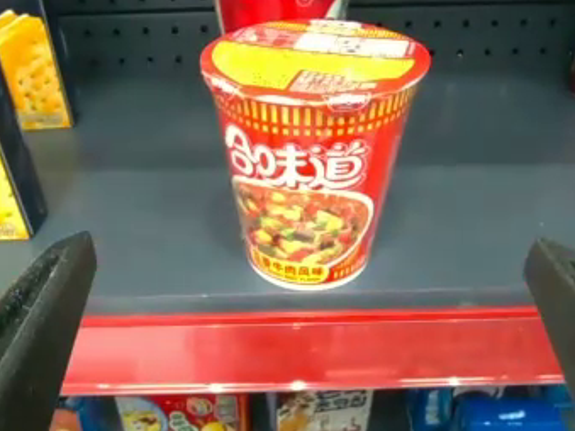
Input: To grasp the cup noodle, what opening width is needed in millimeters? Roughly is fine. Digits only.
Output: 71
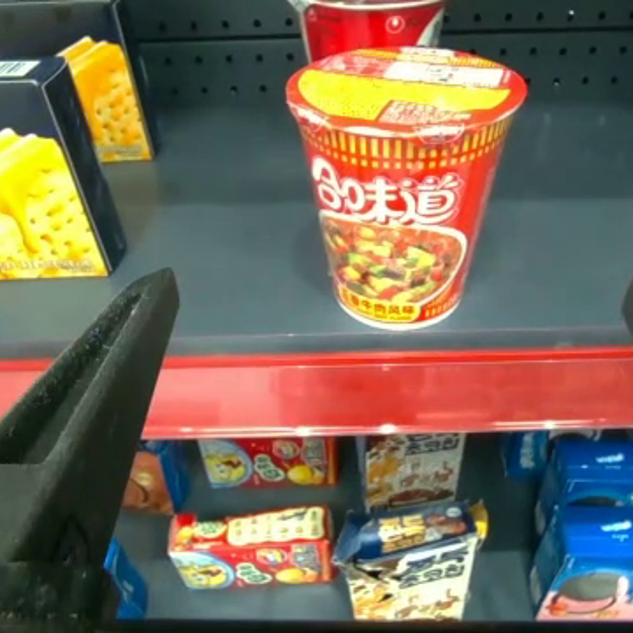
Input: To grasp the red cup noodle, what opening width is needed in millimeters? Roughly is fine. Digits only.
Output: 71
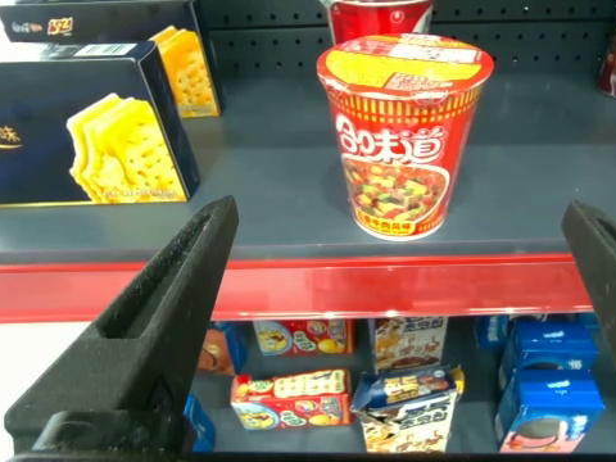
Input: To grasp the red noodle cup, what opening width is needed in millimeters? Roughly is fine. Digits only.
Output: 71
